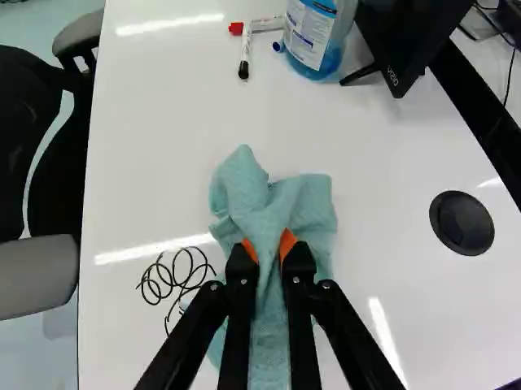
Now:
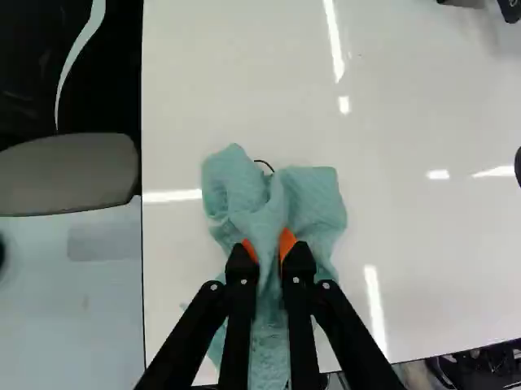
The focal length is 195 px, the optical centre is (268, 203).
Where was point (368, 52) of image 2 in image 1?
[283, 137]
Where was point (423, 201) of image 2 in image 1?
[347, 267]
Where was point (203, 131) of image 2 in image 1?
[138, 225]
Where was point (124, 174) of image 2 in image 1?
[63, 276]
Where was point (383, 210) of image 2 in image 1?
hidden
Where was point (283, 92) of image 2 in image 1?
[211, 180]
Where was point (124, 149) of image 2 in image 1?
[65, 251]
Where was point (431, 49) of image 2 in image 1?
[338, 127]
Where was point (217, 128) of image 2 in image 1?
[152, 221]
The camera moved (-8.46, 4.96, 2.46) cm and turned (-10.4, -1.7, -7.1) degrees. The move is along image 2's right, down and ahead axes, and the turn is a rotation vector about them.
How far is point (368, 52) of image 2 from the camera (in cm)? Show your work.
Same point in image 1: (283, 137)
Lens distortion: small
Corrected for the turn = (283, 137) rotated by (10.4, 1.7, 7.1) degrees = (301, 97)
Parallax in x = 301 - 368 = -67 px
Pixels from centre = 301 - 268 = 33 px
Depth = (focal length * move right - pixels from centre * move ahead) / parallax = (195 * (-8.46) - 33 * 2.46) / (-67) = (-1649.7 - 81.18) / (-67) = -1730.88 / (-67) = 25.8 cm
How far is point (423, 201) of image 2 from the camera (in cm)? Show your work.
Same point in image 1: (347, 267)
Lens distortion: small
Corrected for the turn = (347, 267) rotated by (10.4, 1.7, 7.1) degrees = (344, 239)
Parallax in x = 344 - 423 = -79 px
Pixels from centre = 344 - 268 = 76 px
Depth = (focal length * move right - pixels from centre * move ahead) / parallax = (195 * (-8.46) - 76 * 2.46) / (-79) = (-1649.7 - 186.96) / (-79) = -1836.66 / (-79) = 23.2 cm
